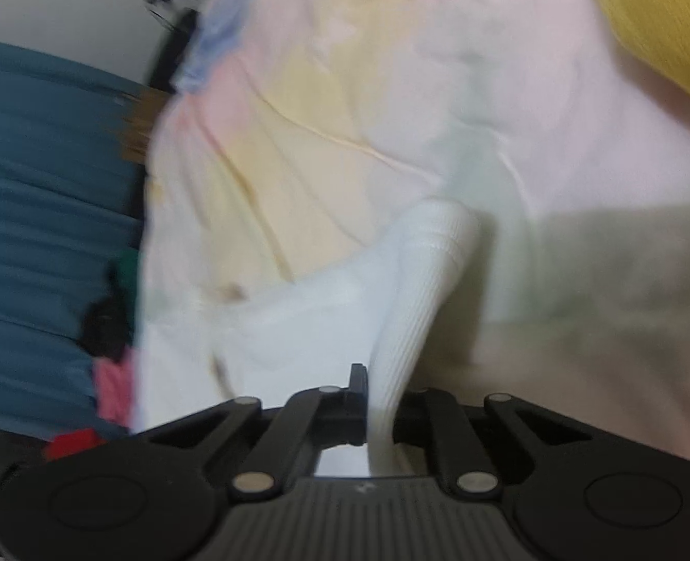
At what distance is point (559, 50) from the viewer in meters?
0.147

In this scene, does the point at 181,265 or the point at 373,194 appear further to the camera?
the point at 181,265

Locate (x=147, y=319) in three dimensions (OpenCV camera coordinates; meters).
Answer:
(-0.308, 0.059, 0.541)

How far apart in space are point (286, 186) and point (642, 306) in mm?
267

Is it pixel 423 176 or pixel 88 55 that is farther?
pixel 88 55

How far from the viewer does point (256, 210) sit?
0.336m

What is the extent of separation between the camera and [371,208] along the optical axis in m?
0.238

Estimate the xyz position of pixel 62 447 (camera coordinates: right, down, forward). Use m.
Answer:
(-1.061, 0.602, 1.038)

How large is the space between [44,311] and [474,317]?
1828 mm

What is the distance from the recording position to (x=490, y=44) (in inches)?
7.05

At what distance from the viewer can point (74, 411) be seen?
1326 mm

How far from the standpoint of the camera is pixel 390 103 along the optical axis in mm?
237

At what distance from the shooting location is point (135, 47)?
1.366 meters

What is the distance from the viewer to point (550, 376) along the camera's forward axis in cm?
14.0

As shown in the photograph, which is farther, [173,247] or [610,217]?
[173,247]

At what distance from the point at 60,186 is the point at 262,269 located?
174.0 cm

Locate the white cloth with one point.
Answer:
(277,316)

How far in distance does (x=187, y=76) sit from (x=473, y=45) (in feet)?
2.265
